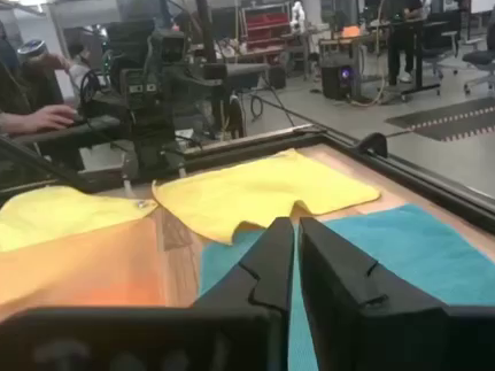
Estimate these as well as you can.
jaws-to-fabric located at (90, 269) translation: Left 20.2 cm, down 20.2 cm, forward 25.5 cm
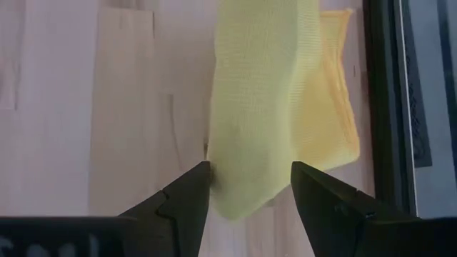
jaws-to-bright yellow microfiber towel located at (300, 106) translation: Right 4.1 cm, up 1.2 cm, forward 6.6 cm
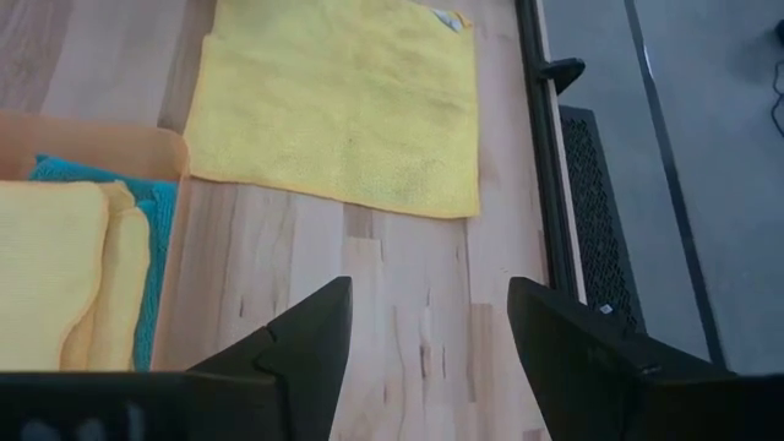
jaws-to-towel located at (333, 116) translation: Left 7.4 cm, up 1.3 cm, forward 33.0 cm
